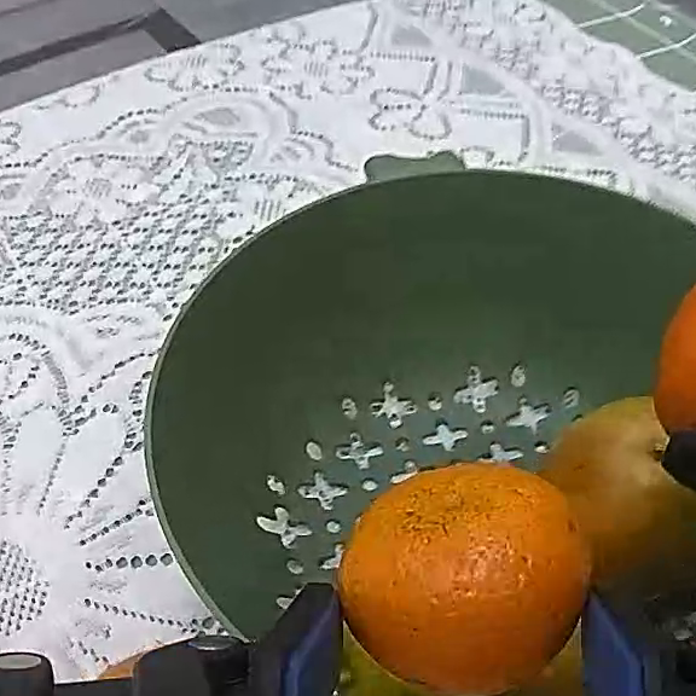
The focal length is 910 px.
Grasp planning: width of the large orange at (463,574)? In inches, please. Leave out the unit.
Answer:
1.6
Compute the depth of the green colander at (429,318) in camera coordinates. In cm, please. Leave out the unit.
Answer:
31.7
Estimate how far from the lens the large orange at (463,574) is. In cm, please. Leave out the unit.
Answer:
13.8
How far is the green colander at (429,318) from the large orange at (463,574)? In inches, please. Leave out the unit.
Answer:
7.4
